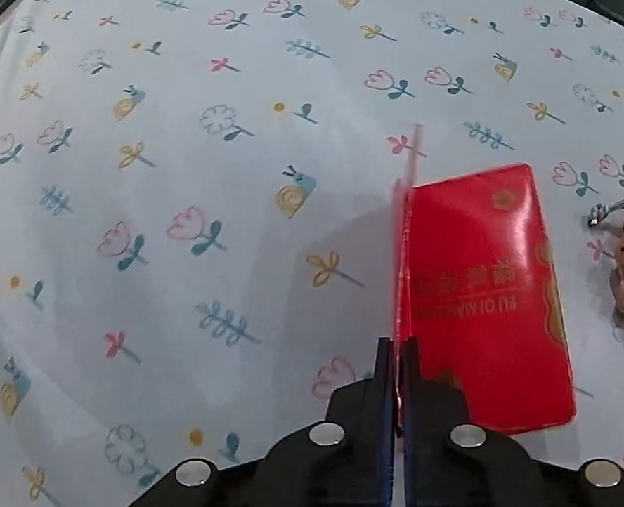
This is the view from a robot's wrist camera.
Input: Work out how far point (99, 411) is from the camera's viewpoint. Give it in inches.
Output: about 5.1 in
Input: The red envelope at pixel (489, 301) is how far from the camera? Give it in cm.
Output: about 12.2 cm
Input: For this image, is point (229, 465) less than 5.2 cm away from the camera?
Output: no
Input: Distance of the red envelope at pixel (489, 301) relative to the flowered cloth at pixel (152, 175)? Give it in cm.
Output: about 13.6 cm
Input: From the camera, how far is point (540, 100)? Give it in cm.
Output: about 19.0 cm
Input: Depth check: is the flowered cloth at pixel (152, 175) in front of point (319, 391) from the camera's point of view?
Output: no
